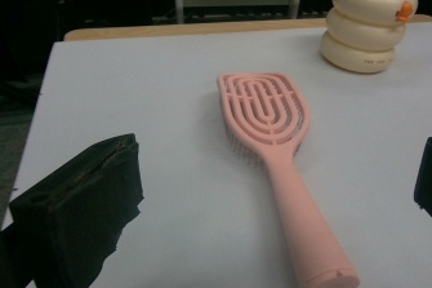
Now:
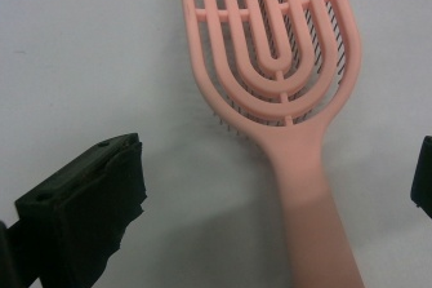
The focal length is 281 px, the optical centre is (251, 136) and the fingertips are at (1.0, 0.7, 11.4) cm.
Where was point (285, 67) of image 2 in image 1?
[272, 120]
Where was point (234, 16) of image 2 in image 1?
[245, 98]
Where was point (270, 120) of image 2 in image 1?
[264, 142]
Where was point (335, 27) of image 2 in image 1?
[296, 107]
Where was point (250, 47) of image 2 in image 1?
[254, 111]
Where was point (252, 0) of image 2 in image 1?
[254, 94]
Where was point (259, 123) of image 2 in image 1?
[259, 142]
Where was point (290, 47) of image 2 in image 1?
[274, 111]
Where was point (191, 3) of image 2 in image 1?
[225, 90]
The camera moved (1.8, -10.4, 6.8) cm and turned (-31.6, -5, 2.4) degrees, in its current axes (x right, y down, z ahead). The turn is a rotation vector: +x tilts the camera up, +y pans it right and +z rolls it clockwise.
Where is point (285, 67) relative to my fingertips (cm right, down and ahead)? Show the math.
Same point in image 1: (272, 120)
Lens distortion: small
With the camera's turn undone = (272, 120) rotated by (31.6, 5, -2.4) degrees = (300, -63)
Parallax in y = -63 - 67 = -130 px
Pixels from centre = -63 - 136 = -199 px
Depth = (focal length * move down - pixels from centre * move ahead) / parallax = (281 * (-10.4) - (-199) * 6.8) / (-130) = (-2922.4 - (-1353.2)) / (-130) = -1569.2 / (-130) = 12.1 cm
Right of the camera = (x - centre x) * depth / focal length = (285 - 251) * 12.1 / 281 = 1.5 cm
Down from the camera = (y - centre y) * depth / focal length = (67 - 136) * 12.1 / 281 = -3.0 cm
Offset = (right, down, depth) - fingertips = (1.5, -3.0, 12.1) - (1.0, 0.7, 11.4) = (0.5, -3.7, 0.7) cm
Would the fingertips close on that exact spot? no
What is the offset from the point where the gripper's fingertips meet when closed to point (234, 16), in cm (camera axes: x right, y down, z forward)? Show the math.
Same point in image 1: (245, 98)
Lens distortion: small
With the camera's turn undone = (245, 98) rotated by (31.6, 5, -2.4) degrees = (266, -95)
Parallax in y = -95 - 16 = -111 px
Pixels from centre = -95 - 136 = -231 px
Depth = (focal length * move down - pixels from centre * move ahead) / parallax = (281 * (-10.4) - (-231) * 6.8) / (-111) = (-2922.4 - (-1570.8)) / (-111) = -1351.6 / (-111) = 12.2 cm
Right of the camera = (x - centre x) * depth / focal length = (234 - 251) * 12.2 / 281 = -0.7 cm
Down from the camera = (y - centre y) * depth / focal length = (16 - 136) * 12.2 / 281 = -5.2 cm
Offset = (right, down, depth) - fingertips = (-0.7, -5.2, 12.2) - (1.0, 0.7, 11.4) = (-1.7, -5.9, 0.8) cm
Would the fingertips close on that exact spot? no
